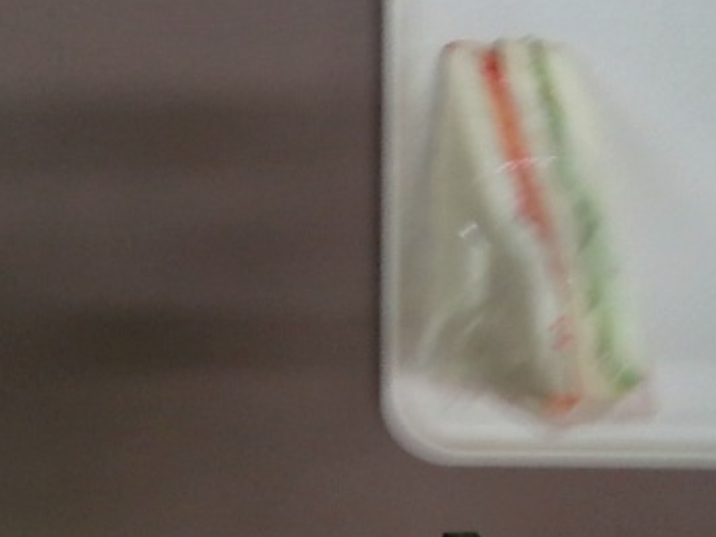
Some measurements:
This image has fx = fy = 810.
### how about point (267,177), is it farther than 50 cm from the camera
no

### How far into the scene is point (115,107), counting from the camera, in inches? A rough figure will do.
Somewhere near 13 in.

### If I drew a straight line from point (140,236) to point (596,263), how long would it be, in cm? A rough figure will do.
approx 19 cm

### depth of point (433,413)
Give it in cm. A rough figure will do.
It's 37 cm away.

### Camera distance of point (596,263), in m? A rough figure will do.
Its depth is about 0.32 m.

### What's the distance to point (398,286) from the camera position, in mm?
Its depth is about 355 mm.

